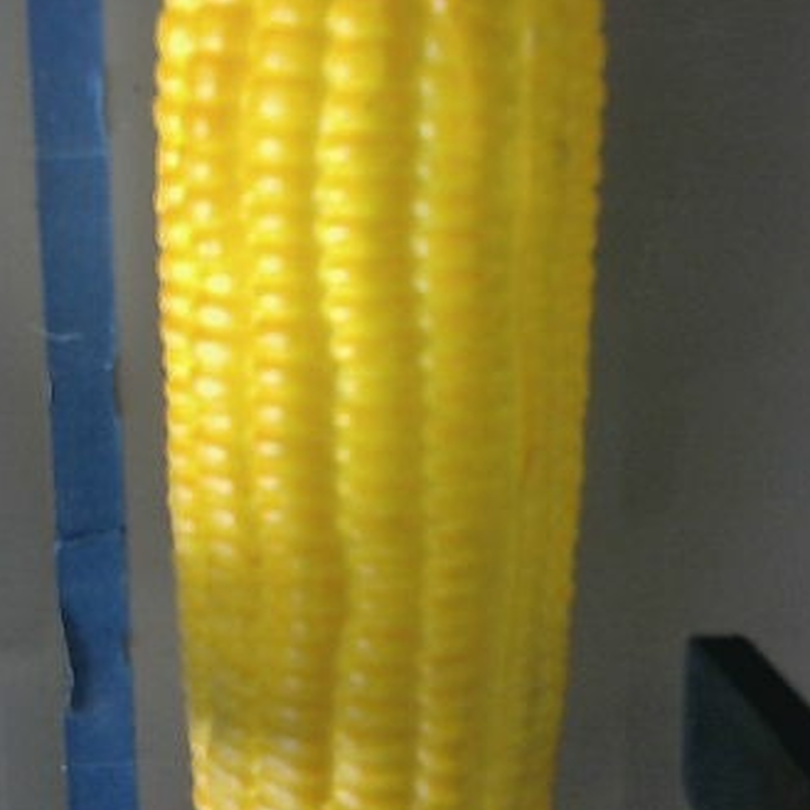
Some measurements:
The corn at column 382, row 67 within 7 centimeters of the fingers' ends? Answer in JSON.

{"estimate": false}

